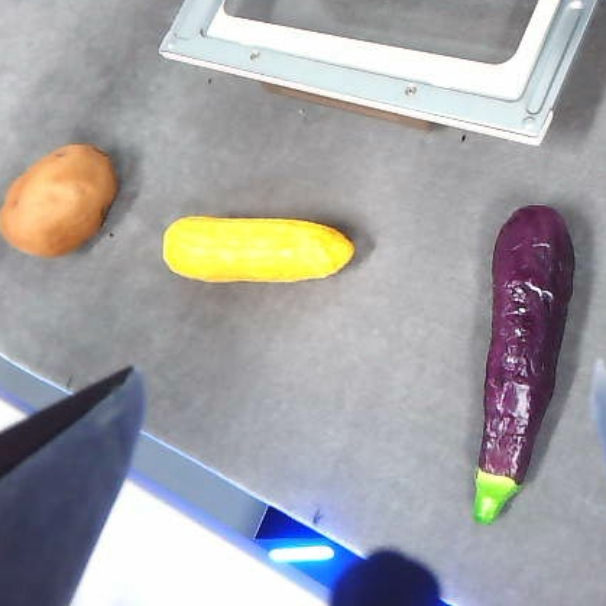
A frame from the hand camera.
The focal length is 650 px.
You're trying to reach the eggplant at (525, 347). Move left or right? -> Right
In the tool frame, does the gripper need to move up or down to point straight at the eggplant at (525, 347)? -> Down
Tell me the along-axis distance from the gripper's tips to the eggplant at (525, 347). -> 17.6 cm
